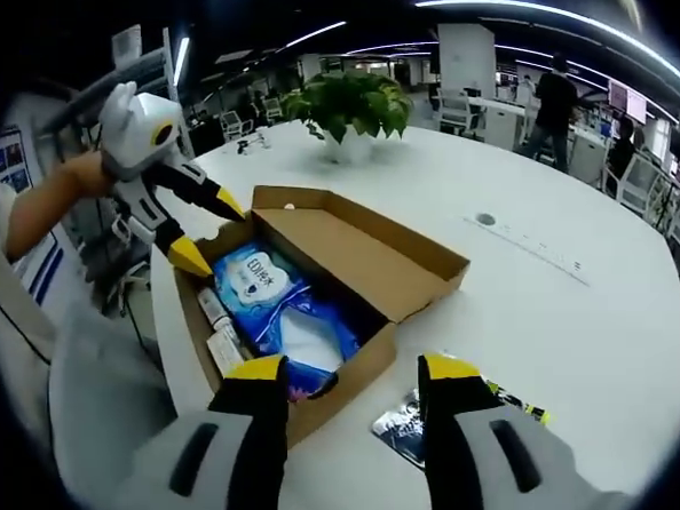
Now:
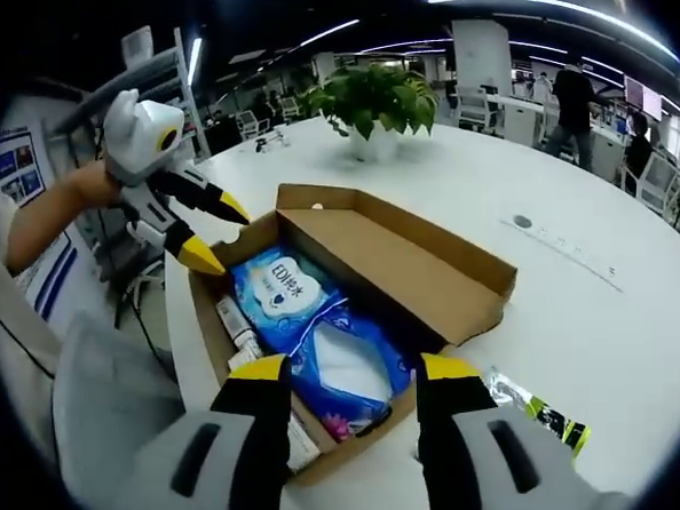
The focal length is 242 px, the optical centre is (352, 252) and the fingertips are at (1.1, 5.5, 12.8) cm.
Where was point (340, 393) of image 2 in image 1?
[301, 367]
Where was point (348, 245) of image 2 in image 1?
[315, 241]
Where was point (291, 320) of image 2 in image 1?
[262, 307]
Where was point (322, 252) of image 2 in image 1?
[291, 247]
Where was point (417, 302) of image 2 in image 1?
[369, 288]
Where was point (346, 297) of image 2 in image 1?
[309, 284]
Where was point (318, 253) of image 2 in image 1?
[288, 248]
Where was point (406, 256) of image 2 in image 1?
[368, 250]
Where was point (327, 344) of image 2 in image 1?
[292, 326]
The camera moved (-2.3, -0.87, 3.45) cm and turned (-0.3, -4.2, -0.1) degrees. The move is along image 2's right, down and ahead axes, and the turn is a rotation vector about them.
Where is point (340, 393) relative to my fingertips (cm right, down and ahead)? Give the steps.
In image 1: (301, 367)
Lens distortion: too large to triangulate
Depth ≈ 16.1 cm
Right of the camera ≈ -0.9 cm
Down from the camera ≈ 10.8 cm
Offset = (right, down, depth) − fingertips = (-0.9, 10.8, 16.1) − (1.1, 5.5, 12.8) = (-2.0, 5.3, 3.3) cm
Would the fingertips close on that exact spot? no
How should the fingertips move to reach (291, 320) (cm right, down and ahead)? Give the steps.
In image 1: (262, 307)
Lens distortion: small
Corrected for the turn = (262, 307) rotated by (0.3, 4.2, 0.1) degrees = (282, 304)
Parallax in y = 304 − 320 = -16 px
Pixels from centre = 304 − 252 = 52 px
Depth = (focal length × move down − pixels from centre × move ahead) / parallax = (242 × (-0.87) − 52 × 3.45) / (-16) = (-210.54 − 179.4) / (-16) = -389.94 / (-16) = 24.4 cm
Right of the camera ≈ -6.5 cm
Down from the camera ≈ 7.3 cm
Offset = (right, down, depth) − fingertips = (-6.5, 7.3, 24.4) − (1.1, 5.5, 12.8) = (-7.6, 1.8, 11.6) cm
Would the fingertips close on that exact spot? no
